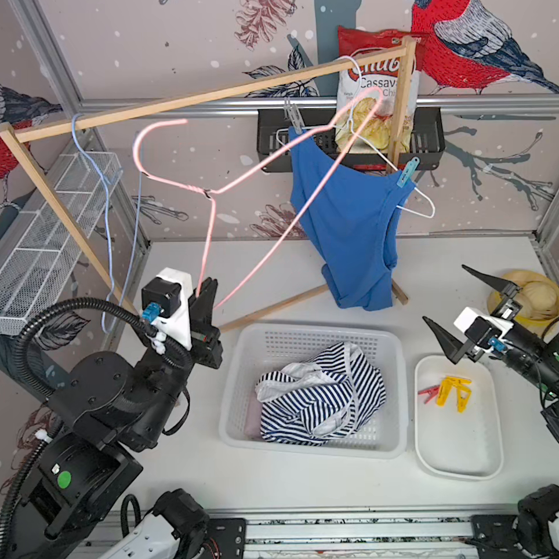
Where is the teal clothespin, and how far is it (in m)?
(408, 170), 0.709 m
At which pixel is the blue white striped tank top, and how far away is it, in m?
(329, 398), 0.777 m
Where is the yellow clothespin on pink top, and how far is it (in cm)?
(463, 392), 93.4 cm
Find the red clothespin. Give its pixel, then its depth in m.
(431, 392), 0.922 m
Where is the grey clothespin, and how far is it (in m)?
(298, 124), 0.817 m
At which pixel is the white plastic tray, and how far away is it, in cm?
(468, 443), 86.4 cm
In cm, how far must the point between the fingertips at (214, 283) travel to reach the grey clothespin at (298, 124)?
41.0
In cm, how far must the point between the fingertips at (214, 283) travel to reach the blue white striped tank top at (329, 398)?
34.5
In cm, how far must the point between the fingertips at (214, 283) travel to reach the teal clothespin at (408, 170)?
37.5
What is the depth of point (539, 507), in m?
0.66
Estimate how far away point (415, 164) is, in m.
0.71
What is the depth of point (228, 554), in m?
0.73
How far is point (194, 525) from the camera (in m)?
0.65
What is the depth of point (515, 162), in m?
1.13
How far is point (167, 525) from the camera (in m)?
0.64
